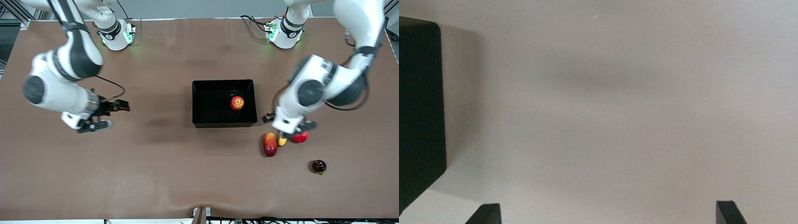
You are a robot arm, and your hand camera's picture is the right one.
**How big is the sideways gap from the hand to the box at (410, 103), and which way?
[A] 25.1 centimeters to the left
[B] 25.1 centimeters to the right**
A

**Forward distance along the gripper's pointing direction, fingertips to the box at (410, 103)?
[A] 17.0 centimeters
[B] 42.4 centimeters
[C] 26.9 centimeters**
C

